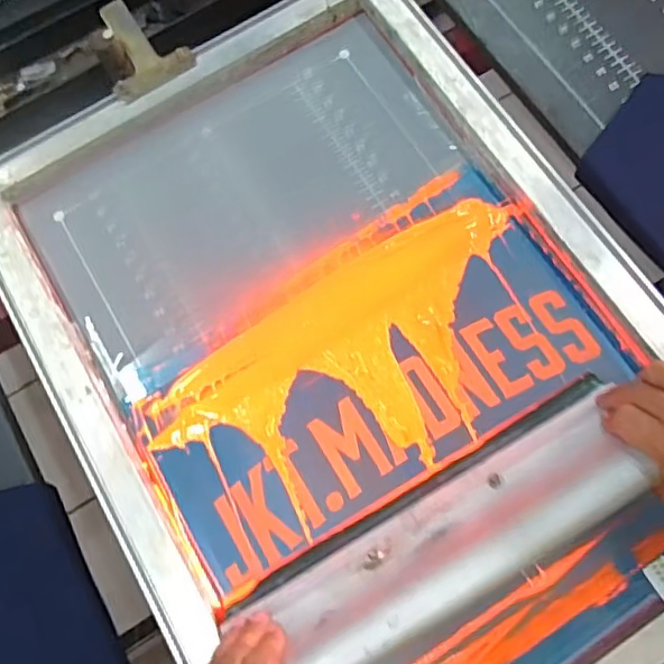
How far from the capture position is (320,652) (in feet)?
1.338

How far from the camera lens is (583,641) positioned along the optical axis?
473mm

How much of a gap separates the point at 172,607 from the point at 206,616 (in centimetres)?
2.6

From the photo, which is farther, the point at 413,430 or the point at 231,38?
the point at 231,38

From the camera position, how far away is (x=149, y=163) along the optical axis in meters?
0.633

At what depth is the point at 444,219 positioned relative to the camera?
0.577 m

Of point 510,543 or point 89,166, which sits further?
point 89,166

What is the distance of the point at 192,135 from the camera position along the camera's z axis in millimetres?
634

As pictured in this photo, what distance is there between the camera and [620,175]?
0.568m

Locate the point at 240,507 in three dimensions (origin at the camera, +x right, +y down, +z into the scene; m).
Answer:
(-0.071, 0.142, 0.530)

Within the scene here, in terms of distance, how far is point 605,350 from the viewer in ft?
1.714

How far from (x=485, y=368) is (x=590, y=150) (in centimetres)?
23.3

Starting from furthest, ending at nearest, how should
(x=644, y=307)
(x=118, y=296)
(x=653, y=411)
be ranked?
1. (x=118, y=296)
2. (x=644, y=307)
3. (x=653, y=411)

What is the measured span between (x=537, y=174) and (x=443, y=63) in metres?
0.146

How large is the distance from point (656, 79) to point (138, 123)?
499 millimetres

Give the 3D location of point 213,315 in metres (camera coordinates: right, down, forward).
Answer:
(-0.103, -0.015, 0.583)

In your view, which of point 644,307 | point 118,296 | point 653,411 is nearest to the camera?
point 653,411

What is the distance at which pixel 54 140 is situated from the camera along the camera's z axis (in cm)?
63.1

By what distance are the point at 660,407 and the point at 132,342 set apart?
0.428 metres

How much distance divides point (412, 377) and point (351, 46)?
1.127ft

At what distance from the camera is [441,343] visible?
54.6cm

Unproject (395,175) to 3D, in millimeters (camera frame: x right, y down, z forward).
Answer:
(62, -146, 595)

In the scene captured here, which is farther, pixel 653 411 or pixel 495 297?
pixel 495 297
